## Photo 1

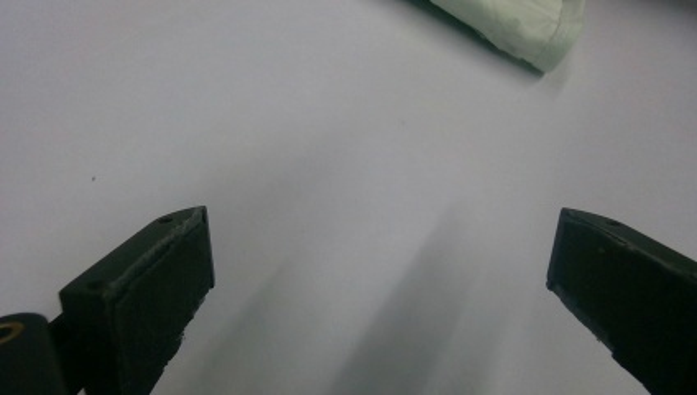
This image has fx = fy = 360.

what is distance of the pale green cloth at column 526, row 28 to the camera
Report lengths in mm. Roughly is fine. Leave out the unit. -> 197
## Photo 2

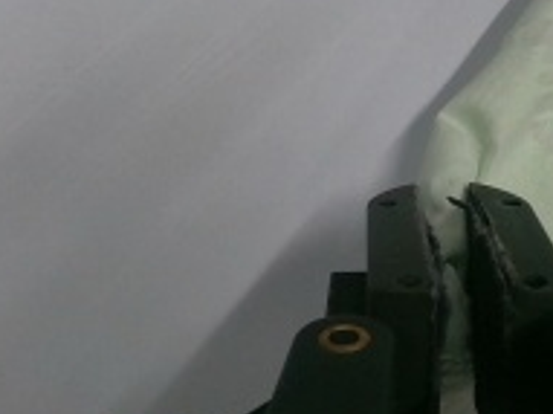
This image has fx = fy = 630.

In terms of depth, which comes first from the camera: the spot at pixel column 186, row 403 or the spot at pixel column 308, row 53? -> spot at pixel column 186, row 403
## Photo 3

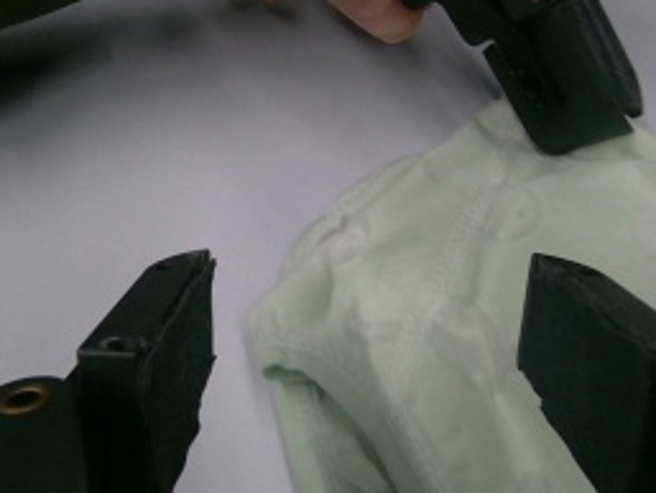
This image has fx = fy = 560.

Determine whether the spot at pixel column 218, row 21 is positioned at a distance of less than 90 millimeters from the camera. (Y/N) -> N
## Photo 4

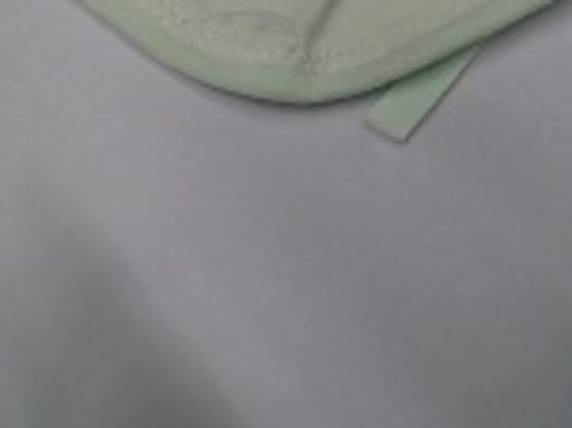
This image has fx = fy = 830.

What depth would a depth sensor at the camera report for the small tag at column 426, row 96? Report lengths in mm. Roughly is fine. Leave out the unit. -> 133
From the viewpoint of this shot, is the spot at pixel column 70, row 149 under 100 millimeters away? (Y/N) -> N
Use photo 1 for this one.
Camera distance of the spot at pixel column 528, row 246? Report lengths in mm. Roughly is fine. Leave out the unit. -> 149
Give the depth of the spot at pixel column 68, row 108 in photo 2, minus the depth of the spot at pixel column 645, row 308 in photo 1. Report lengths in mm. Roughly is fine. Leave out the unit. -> 56
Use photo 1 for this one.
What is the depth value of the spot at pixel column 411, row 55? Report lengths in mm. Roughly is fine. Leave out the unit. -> 196
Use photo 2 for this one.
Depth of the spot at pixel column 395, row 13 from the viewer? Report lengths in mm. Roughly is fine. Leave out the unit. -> 133
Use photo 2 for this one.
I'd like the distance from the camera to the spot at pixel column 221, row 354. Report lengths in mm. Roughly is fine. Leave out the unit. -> 107
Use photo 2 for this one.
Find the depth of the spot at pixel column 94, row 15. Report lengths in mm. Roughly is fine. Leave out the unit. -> 132
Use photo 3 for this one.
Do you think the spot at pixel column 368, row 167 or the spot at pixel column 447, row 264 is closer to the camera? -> spot at pixel column 447, row 264
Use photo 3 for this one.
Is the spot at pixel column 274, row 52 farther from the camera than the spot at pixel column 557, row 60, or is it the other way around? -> spot at pixel column 274, row 52
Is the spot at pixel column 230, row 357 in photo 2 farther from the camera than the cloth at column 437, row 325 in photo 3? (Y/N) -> N
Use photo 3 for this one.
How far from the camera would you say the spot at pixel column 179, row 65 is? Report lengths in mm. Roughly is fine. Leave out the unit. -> 217
